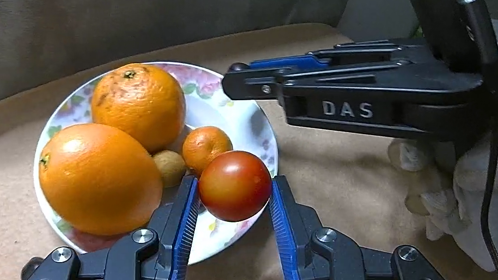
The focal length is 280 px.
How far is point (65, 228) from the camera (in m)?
0.134
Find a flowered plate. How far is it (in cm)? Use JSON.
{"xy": [241, 119], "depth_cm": 21.9}
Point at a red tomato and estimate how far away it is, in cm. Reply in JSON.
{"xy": [236, 184], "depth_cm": 10.5}
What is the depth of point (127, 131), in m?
0.170
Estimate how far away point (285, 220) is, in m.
0.088
